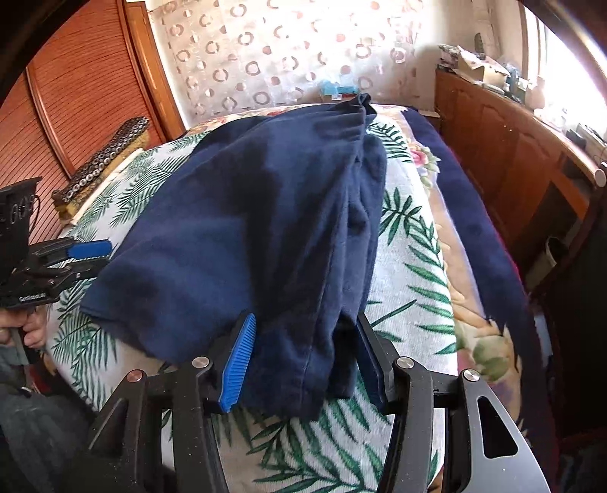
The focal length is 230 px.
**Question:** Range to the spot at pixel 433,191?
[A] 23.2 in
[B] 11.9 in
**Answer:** [A]

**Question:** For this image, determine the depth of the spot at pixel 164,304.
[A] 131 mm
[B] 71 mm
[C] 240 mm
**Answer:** [A]

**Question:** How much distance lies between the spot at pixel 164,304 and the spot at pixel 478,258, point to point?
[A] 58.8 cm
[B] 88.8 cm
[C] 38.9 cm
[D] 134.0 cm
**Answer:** [A]

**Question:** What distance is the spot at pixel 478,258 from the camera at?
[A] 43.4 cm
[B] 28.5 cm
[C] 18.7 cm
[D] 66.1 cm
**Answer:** [A]

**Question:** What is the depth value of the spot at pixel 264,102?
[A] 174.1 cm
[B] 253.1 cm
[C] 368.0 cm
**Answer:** [A]

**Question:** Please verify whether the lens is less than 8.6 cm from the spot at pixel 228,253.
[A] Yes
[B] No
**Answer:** [B]

